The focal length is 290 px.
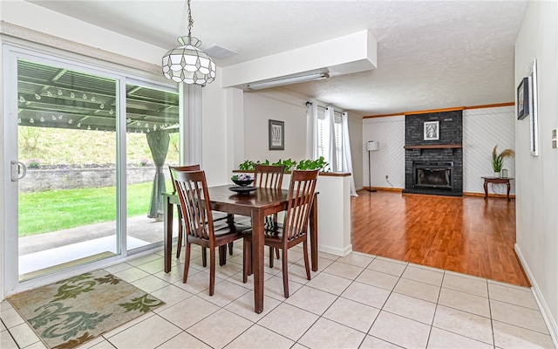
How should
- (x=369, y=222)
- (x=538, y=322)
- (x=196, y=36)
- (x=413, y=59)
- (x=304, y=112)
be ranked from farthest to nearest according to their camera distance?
1. (x=304, y=112)
2. (x=369, y=222)
3. (x=413, y=59)
4. (x=196, y=36)
5. (x=538, y=322)

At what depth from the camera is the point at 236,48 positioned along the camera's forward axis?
3.48 meters

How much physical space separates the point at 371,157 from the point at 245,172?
6317mm

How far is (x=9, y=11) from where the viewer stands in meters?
2.31

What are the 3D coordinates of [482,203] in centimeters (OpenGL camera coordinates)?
(459, -66, -654)

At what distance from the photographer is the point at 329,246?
338 cm

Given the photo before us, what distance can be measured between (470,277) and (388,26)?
2510mm

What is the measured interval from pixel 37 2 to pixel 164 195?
1.92 metres

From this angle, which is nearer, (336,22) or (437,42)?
(336,22)

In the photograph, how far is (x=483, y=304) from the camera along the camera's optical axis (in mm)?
2170

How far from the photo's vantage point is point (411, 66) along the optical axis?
4.21 m

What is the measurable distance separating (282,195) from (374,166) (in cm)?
730

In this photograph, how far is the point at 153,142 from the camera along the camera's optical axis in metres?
3.46

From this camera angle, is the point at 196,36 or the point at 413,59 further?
the point at 413,59

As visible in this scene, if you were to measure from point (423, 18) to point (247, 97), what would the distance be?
278 cm

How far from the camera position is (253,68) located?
12.8 ft

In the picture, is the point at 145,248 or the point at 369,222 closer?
the point at 145,248

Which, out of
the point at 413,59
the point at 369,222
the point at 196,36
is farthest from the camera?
the point at 369,222

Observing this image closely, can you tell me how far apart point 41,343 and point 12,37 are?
2.30 m

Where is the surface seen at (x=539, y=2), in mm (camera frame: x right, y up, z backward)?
(1914, 1266, -2131)

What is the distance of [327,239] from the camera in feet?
11.1

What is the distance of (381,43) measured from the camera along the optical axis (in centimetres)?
333

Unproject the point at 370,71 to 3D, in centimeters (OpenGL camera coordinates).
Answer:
(141, 158, -443)
